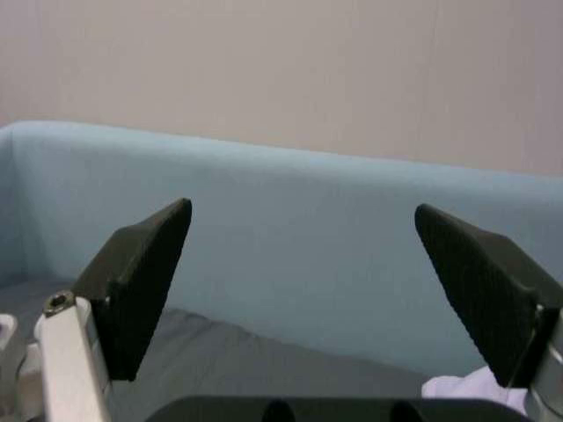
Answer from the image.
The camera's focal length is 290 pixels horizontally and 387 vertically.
* **camera-to-point (441, 113) distance (inches):** 26
* **point (254, 141) range from camera (inches):** 31
* **distance from camera to point (259, 171) (inches):** 28
* **point (281, 335) camera range (inches):** 31
* **point (332, 383) depth value (inches):** 26
* **distance point (332, 383) to point (259, 171) (inches):** 16
* **point (426, 68) depth value (inches):** 26
* **camera range to point (171, 350) (inches):** 27
